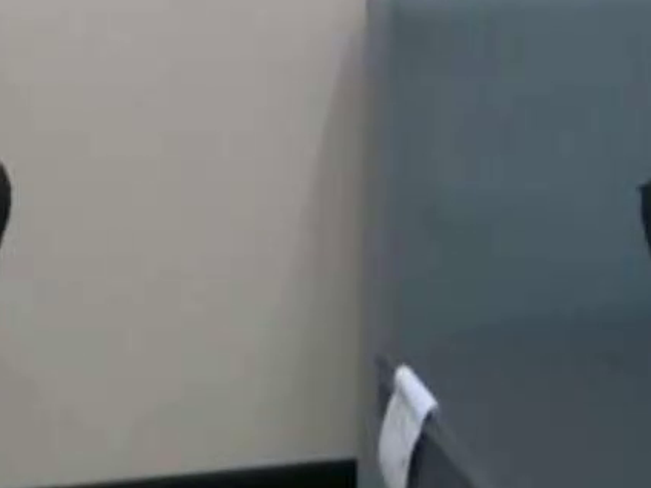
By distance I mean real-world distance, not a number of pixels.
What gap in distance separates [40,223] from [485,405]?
0.594 meters

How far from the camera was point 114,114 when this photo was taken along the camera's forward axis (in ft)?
3.095

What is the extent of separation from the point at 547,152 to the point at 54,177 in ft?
2.004

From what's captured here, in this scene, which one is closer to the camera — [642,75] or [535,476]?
[535,476]

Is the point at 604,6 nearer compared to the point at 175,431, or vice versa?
the point at 604,6

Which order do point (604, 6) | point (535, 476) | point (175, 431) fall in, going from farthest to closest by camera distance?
point (175, 431) → point (604, 6) → point (535, 476)

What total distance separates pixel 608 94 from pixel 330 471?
1.786 feet

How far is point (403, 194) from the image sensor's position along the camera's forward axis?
0.880m

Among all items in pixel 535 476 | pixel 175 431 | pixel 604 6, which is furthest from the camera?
pixel 175 431

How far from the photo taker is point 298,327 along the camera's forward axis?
1.060m

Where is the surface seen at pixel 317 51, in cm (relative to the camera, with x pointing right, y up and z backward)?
(-1.3, 19.2, -98.6)

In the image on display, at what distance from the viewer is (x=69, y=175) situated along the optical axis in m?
0.947

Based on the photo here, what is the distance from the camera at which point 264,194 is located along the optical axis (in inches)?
39.75

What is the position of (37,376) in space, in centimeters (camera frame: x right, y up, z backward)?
(-39.2, -13.5, -98.9)

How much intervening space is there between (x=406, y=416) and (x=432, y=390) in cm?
3.0

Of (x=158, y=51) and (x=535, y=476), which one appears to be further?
(x=158, y=51)

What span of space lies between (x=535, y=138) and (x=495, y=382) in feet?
0.860

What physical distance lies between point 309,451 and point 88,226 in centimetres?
40.3

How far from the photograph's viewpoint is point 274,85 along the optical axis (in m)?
0.982

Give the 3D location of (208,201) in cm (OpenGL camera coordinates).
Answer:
(-16.0, 4.3, -99.5)

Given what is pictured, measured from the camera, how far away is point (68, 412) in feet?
3.310

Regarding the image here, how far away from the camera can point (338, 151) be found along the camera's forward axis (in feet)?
3.347

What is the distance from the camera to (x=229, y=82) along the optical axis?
968mm
